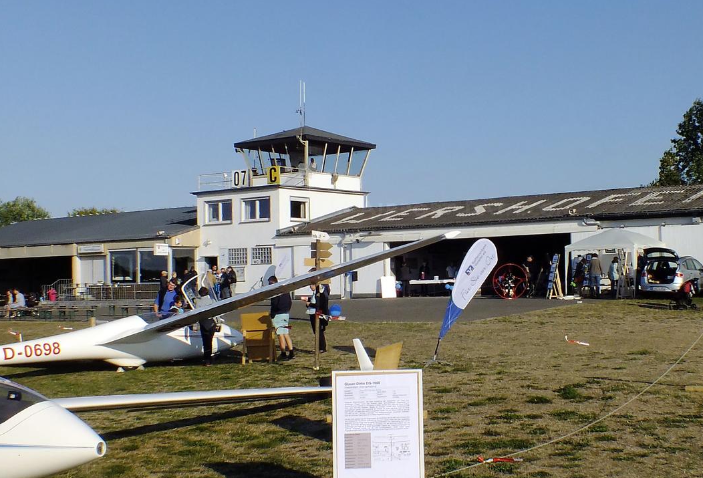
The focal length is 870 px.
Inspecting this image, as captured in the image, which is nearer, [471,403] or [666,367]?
[471,403]

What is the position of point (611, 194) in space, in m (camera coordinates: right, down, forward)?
(11.83, -2.00, 38.76)

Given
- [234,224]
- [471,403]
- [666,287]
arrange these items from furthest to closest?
[234,224] → [666,287] → [471,403]

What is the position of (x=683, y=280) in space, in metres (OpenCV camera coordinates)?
(10.43, 1.33, 26.54)

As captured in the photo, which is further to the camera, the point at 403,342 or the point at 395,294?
the point at 395,294

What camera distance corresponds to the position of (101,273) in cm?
5120

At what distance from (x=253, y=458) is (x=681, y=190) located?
107 ft

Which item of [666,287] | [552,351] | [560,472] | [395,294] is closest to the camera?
[560,472]

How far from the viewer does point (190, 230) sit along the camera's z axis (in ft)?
161

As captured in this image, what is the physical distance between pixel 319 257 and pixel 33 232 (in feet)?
148

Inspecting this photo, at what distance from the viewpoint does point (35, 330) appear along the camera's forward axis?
27.2 meters

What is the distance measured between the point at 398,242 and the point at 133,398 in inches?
1323

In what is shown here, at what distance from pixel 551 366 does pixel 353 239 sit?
2921 centimetres

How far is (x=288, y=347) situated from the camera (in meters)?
17.0

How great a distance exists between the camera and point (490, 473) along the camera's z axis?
7374 millimetres

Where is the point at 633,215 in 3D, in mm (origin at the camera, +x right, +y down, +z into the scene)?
(11236, -916, 33863)

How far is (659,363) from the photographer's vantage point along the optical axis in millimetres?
13575

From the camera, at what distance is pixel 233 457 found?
8.57 meters

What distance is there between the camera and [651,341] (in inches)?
664

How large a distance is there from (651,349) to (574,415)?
6467 millimetres

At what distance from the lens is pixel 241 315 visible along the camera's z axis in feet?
54.4

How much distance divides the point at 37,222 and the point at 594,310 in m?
45.5

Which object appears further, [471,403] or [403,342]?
[403,342]
